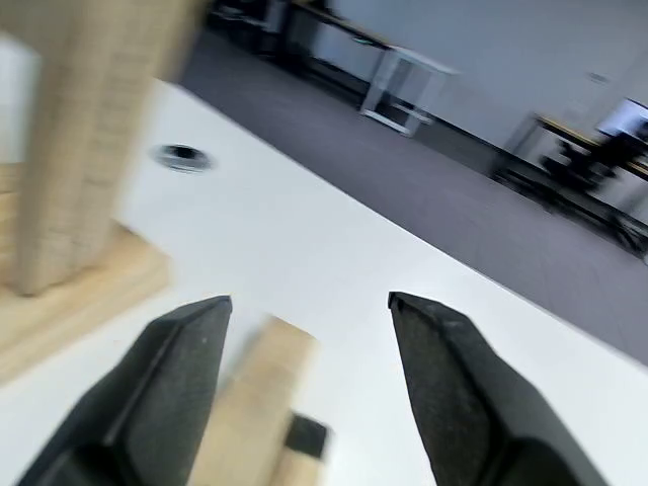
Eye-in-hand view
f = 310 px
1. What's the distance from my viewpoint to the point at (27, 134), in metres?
Roughly 0.096 metres from the viewpoint.
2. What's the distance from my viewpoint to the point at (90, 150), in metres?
Roughly 0.106 metres from the viewpoint.
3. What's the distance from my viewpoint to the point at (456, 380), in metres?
Roughly 0.062 metres from the viewpoint.
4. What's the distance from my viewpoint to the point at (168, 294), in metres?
Roughly 0.191 metres from the viewpoint.
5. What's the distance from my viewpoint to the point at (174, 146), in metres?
Roughly 0.311 metres from the viewpoint.
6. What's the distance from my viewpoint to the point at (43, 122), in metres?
Roughly 0.094 metres from the viewpoint.
